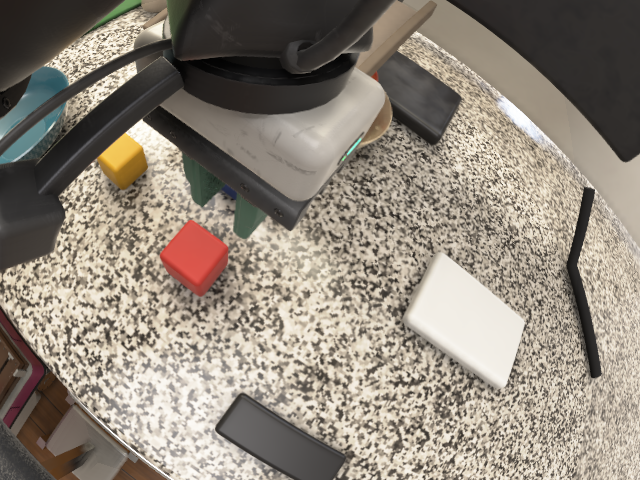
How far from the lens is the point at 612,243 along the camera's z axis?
610 mm

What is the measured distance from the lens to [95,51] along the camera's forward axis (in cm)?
40.5

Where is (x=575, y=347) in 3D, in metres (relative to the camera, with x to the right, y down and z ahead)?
(0.454, 0.191, 0.440)

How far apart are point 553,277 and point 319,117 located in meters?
0.575

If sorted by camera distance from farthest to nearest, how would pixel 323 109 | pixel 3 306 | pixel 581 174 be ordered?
pixel 581 174 → pixel 3 306 → pixel 323 109

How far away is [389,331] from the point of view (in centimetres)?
36.2

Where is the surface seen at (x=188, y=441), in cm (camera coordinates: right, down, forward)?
(-12.7, 19.5, 26.0)

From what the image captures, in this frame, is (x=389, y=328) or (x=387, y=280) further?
(x=387, y=280)

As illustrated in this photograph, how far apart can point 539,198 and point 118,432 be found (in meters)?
0.759

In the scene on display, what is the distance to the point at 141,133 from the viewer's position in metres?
0.372

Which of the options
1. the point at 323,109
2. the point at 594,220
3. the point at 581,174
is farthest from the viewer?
the point at 581,174

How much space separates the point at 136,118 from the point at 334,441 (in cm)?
33.3

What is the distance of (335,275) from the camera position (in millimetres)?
371

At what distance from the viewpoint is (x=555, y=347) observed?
426 mm

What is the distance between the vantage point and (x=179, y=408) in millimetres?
270

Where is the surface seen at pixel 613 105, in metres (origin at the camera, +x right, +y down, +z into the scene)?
(0.414, -0.190, 0.305)

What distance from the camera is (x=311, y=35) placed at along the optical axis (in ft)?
0.242

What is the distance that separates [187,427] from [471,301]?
1.172 ft

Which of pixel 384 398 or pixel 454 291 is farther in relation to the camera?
pixel 454 291

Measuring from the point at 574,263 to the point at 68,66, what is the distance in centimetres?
94.1

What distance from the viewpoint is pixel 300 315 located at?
0.342m

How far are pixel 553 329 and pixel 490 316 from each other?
18.1 centimetres

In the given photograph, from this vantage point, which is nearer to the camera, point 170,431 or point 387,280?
point 170,431
